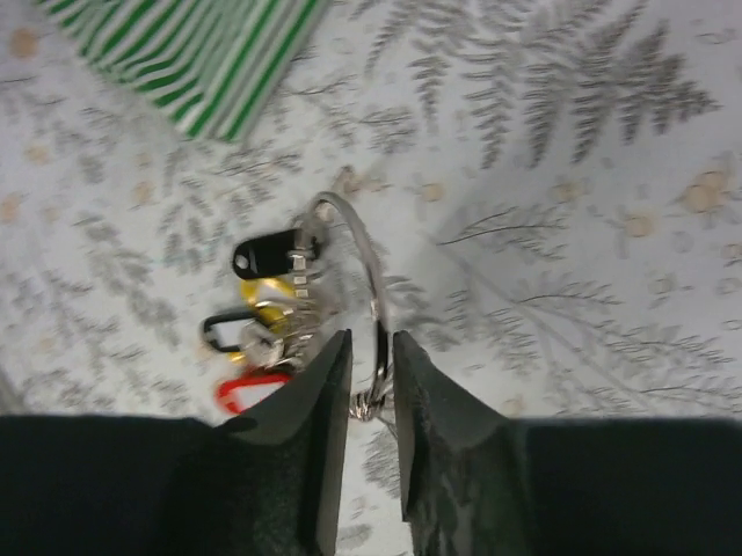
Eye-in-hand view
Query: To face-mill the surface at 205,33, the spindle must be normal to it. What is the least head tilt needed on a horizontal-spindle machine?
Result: 82°
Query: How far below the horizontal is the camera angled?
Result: 70°
